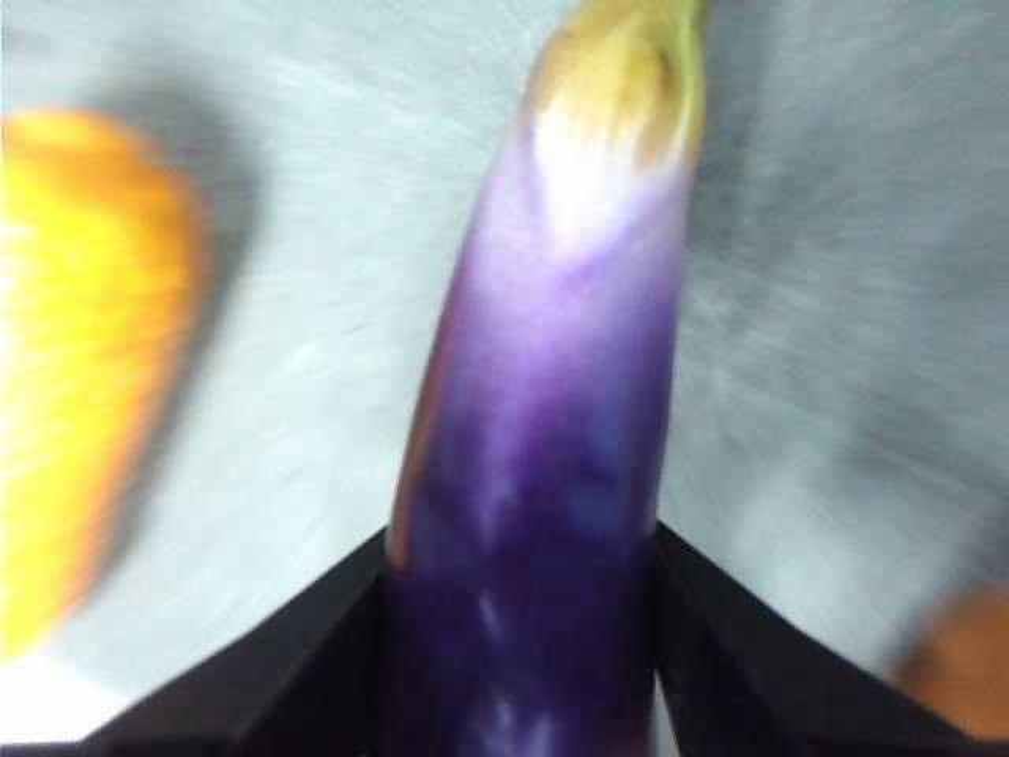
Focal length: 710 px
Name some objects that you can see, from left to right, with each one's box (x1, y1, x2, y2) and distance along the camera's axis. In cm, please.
- yellow orange vegetable: [0, 110, 207, 658], 12.0 cm
- yellow orange vegetable: [897, 587, 1009, 740], 13.6 cm

